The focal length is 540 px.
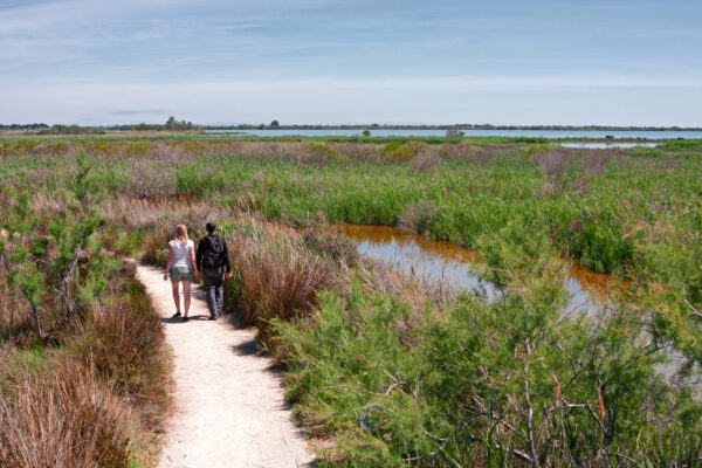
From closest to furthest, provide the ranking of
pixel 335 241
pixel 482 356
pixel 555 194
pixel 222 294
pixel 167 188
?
1. pixel 482 356
2. pixel 222 294
3. pixel 335 241
4. pixel 555 194
5. pixel 167 188

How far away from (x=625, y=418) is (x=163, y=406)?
409cm

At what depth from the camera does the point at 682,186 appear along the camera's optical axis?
18391mm

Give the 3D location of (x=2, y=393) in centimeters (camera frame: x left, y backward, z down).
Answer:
(333, -513, 153)

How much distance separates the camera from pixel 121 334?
5.64 m

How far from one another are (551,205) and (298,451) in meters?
12.5

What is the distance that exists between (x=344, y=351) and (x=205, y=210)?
10698 mm

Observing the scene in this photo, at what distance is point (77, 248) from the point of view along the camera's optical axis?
307 inches

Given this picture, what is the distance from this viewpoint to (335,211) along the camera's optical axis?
18891mm

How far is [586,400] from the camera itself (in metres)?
3.06

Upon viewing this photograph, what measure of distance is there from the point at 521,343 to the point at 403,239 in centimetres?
1321

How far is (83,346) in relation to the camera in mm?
5574

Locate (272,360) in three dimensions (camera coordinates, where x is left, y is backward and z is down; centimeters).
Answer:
(99, -674, 160)

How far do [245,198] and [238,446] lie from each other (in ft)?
47.2

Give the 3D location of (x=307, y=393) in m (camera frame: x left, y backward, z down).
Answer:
(0.46, -5.58, 1.66)

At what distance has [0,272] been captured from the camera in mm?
9242

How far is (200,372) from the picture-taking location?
6379mm

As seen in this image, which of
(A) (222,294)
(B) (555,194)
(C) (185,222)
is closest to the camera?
(A) (222,294)

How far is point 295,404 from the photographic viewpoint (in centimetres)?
556

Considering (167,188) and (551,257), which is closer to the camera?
(551,257)

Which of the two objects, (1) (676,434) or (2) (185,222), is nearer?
(1) (676,434)

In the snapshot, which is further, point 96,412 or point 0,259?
point 0,259

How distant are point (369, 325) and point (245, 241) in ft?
20.7
